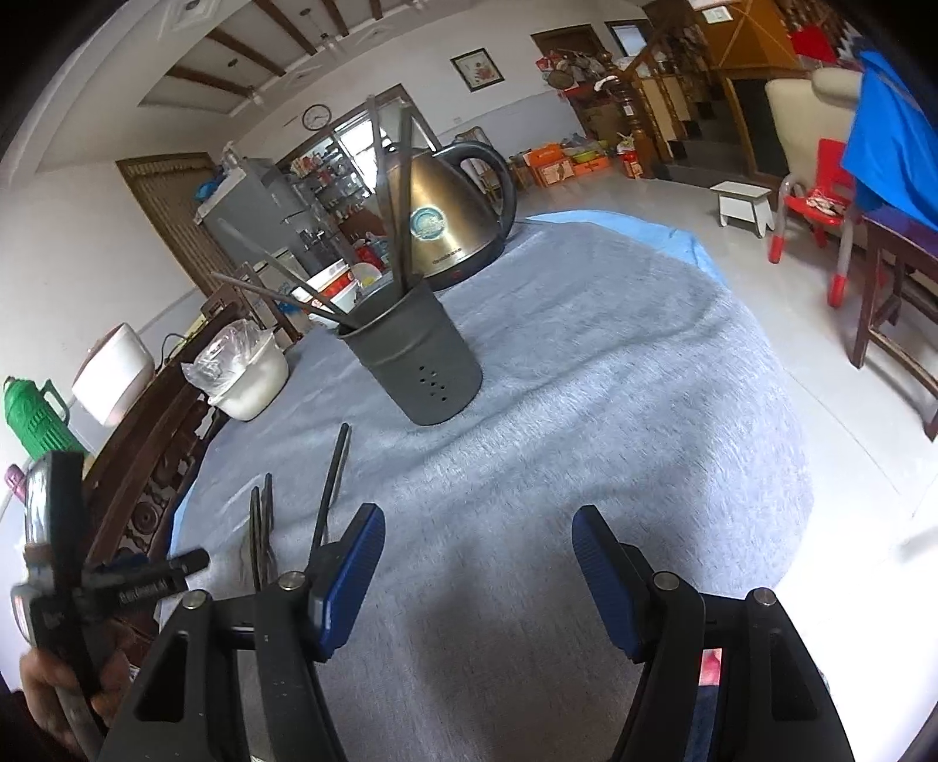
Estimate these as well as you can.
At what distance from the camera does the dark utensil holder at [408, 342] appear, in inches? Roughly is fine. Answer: About 9 in
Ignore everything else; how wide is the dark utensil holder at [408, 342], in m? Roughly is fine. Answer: About 0.07 m
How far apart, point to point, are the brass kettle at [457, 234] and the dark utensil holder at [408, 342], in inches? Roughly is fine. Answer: About 11 in
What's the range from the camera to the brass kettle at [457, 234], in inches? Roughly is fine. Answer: About 18 in
